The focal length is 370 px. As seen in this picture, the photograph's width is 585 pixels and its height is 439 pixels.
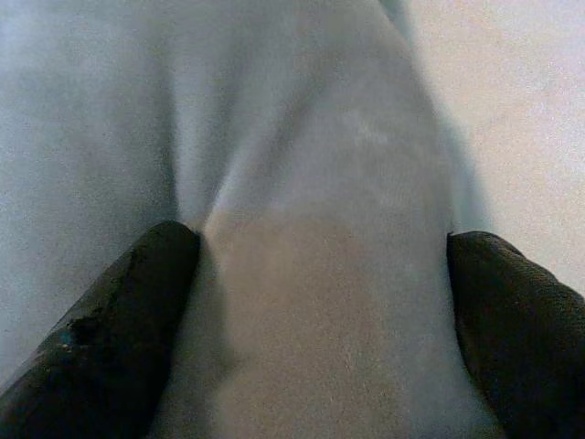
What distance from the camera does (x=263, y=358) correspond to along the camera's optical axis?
0.250 feet

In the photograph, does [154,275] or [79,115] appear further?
[79,115]

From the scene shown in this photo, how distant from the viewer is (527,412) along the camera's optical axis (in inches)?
2.59

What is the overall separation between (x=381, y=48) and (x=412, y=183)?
5.6cm

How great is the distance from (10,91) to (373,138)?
0.347 feet

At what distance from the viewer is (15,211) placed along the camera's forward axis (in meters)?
0.09

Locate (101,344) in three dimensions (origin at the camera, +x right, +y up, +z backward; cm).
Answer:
(-3.1, -2.1, -6.0)

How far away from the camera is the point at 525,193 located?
0.14 m

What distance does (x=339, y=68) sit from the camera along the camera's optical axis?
0.382 feet

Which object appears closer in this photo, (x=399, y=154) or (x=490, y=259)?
(x=490, y=259)

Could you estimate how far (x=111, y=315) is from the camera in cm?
6.4

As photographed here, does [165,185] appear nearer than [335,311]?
No

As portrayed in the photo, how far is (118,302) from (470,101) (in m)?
0.17

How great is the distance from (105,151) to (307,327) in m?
0.07

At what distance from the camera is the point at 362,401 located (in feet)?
0.23

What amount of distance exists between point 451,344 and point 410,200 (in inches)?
1.40

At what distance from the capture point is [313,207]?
94 mm

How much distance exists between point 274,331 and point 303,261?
0.02 metres

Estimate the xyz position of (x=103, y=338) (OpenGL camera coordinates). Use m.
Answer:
(-0.031, -0.020, -0.061)

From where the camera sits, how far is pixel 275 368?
75mm

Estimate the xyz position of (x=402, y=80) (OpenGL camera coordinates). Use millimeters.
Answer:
(37, 45, -123)
